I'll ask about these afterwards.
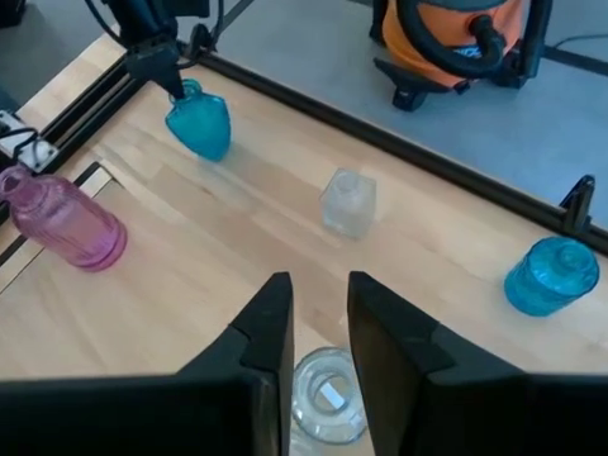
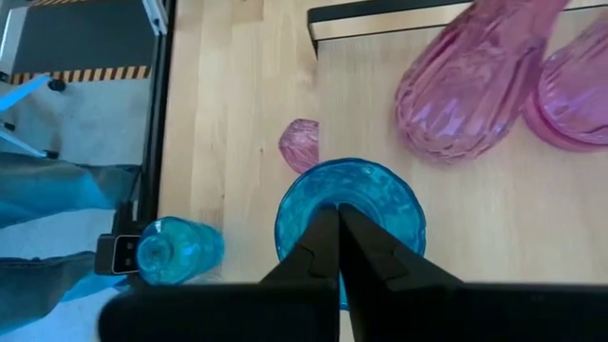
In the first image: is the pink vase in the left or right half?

Left.

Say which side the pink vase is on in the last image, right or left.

Right.

